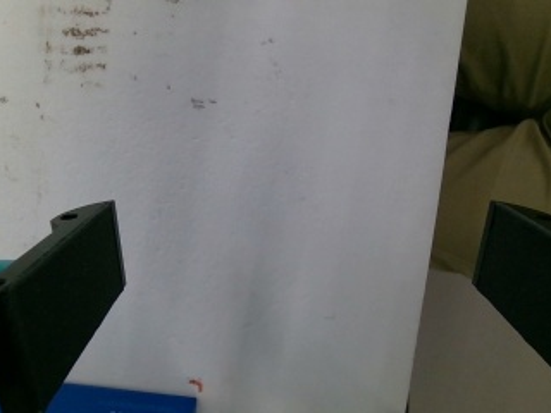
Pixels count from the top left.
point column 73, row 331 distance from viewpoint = 3 in
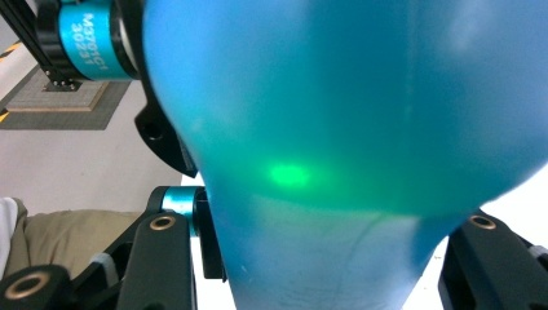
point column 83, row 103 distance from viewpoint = 54 in
